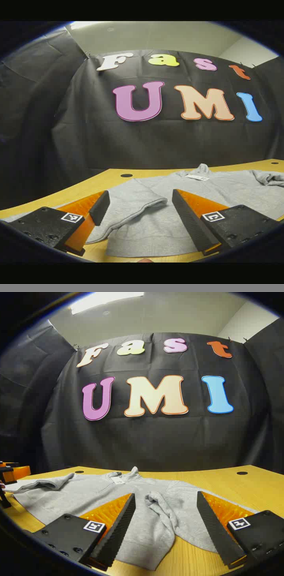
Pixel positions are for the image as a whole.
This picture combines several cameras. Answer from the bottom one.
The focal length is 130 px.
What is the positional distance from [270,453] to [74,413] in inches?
55.20

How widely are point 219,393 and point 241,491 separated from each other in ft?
2.021

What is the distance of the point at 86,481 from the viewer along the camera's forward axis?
0.435 m

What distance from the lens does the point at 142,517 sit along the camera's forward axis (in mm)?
217

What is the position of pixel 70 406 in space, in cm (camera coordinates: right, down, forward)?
(-57.7, -24.4, 85.3)

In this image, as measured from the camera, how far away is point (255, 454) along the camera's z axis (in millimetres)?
518

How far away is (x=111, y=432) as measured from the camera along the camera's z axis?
75.7cm

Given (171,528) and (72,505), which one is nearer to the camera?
(171,528)

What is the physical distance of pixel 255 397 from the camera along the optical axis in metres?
0.531

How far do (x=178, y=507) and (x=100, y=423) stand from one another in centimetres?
69.2

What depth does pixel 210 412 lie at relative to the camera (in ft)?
2.024

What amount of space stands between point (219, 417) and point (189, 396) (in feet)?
0.729

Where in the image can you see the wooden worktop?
(267, 489)

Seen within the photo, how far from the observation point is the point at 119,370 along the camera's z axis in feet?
2.547

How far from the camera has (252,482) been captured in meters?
0.284

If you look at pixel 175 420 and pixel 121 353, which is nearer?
pixel 175 420

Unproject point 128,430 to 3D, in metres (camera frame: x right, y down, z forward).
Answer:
(-0.080, -0.025, 0.732)

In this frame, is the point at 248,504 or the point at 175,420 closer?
the point at 248,504
